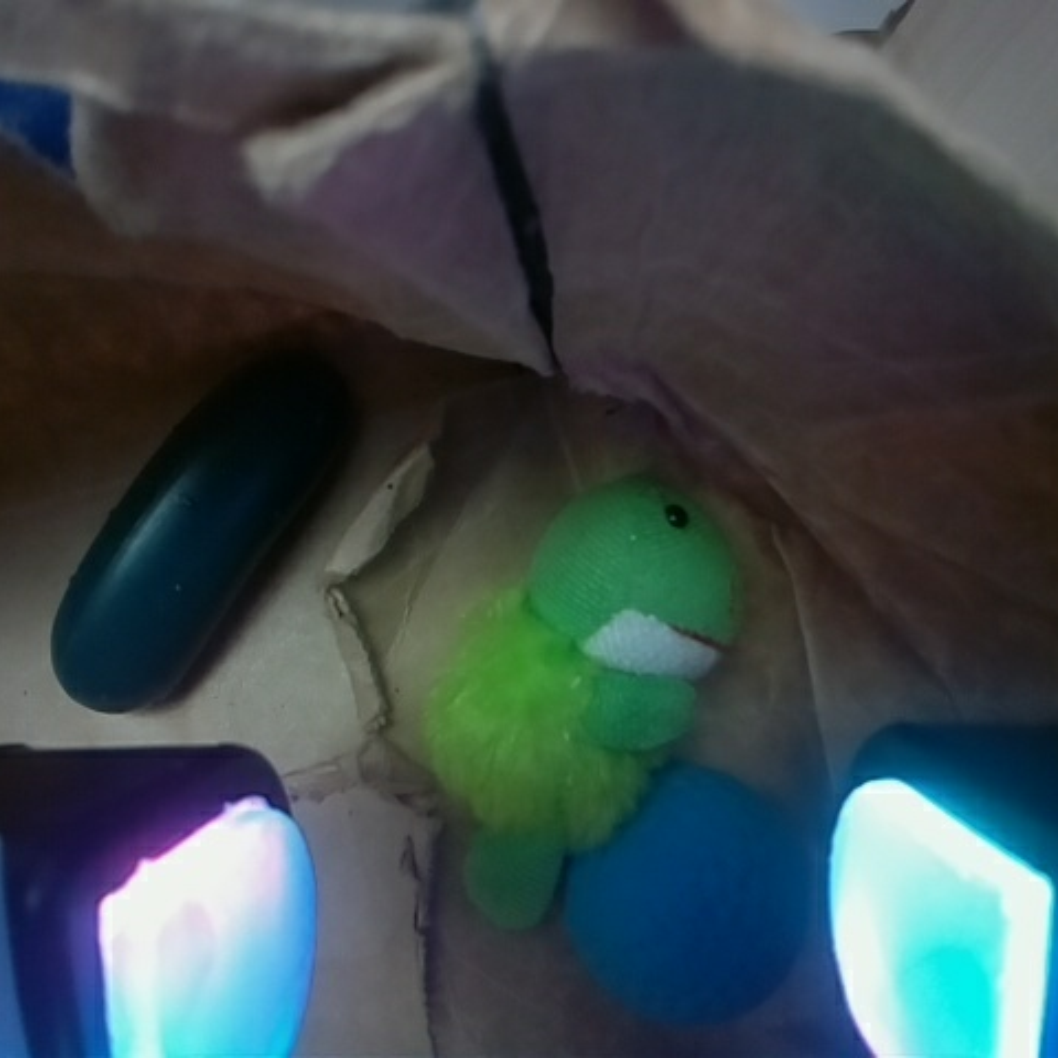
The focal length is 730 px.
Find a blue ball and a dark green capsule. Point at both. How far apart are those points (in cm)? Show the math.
Blue ball: pixel (695, 893), depth ≈ 10.9 cm
Dark green capsule: pixel (197, 532), depth ≈ 12.1 cm
Difference in the image plane ≈ 9.9 cm
Depth difference = 12.1 - 10.9 = 1.2 cm
Distance = √(difference in the image plane² + depth difference²) = √(9.9² + 1.2²) = 10.0 cm
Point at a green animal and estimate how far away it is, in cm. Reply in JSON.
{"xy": [585, 684], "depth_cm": 10.7}
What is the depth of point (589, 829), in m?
0.11
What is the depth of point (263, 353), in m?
0.14
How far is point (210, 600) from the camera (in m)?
0.13
